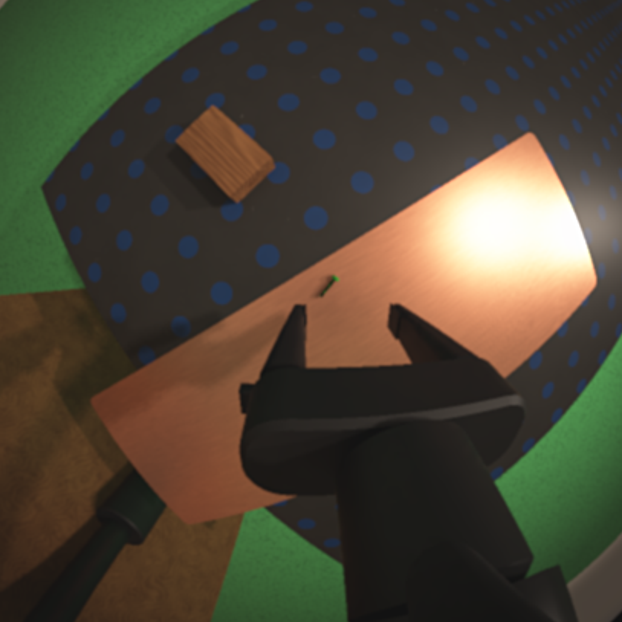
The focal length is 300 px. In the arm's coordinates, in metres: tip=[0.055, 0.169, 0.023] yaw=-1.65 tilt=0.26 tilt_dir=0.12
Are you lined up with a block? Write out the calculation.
Block: pixel (226, 153)
Where the gripper would land: (335, 299)
Offset right in the image ≈ -0.098 m
Offset up in the image ≈ 0.133 m
Image right, in the arm's axes = (cos(yaw), sin(yaw)) = (cos(-1.65), sin(-1.65)) = (-0.079, -0.997)
Image up, in the arm's axes = (-sin(yaw), cos(yaw)) = (0.997, -0.079)
Move = offset right × image right + offset up × image up = -0.098 × (-0.079, -0.997) + 0.133 × (0.997, -0.079) = (0.140, 0.087) m
Target = tip + move = (0.055, 0.169) + (0.140, 0.087) = (0.195, 0.256) m
Distance to move = √(0.140² + 0.087²) = 0.165 m
Lined up (within 0.02 m)? 0.165 ≥ 0.02, so no
